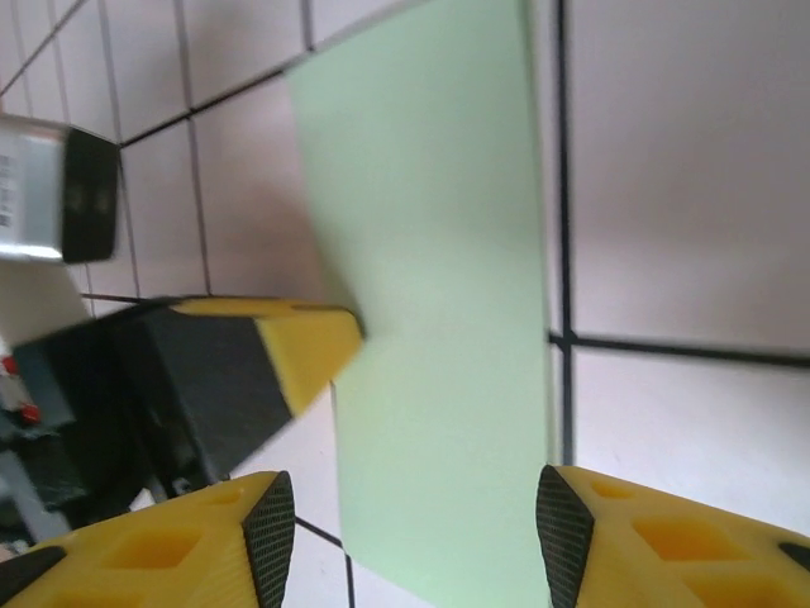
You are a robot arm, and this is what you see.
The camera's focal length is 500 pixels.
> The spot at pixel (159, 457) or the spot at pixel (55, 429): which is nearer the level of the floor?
spot at pixel (159, 457)
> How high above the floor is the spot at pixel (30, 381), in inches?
3.9
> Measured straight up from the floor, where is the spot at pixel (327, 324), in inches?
0.7
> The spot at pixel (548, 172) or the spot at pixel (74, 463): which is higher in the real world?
spot at pixel (74, 463)
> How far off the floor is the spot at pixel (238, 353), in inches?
1.9
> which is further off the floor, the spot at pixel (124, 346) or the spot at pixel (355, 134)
spot at pixel (124, 346)
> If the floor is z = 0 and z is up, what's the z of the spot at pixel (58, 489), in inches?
3.9
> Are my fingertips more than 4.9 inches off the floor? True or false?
false
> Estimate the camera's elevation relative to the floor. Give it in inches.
5.0
